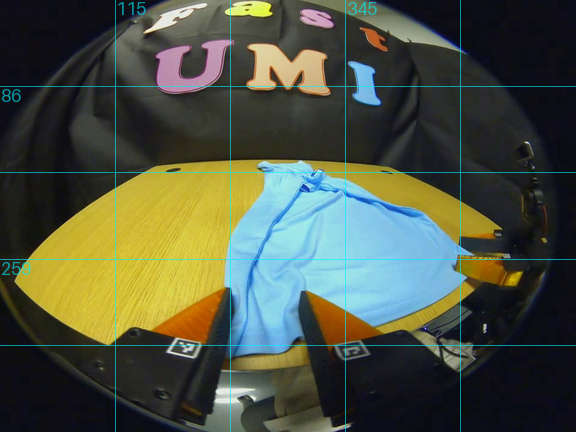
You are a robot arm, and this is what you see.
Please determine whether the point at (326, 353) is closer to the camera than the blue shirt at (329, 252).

Yes.

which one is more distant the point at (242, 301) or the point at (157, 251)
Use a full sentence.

Comparing how far the point at (242, 301) and the point at (157, 251) are from the camera, the farther is the point at (157, 251).

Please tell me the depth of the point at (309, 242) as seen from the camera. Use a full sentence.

The camera is separated from the point at (309, 242) by 22.9 cm.

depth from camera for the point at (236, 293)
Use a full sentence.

The camera is separated from the point at (236, 293) by 14.4 cm.

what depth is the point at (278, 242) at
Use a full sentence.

The camera sees the point at (278, 242) at a depth of 22.4 cm.

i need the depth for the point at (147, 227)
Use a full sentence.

The point at (147, 227) sits 23.1 cm from the camera.

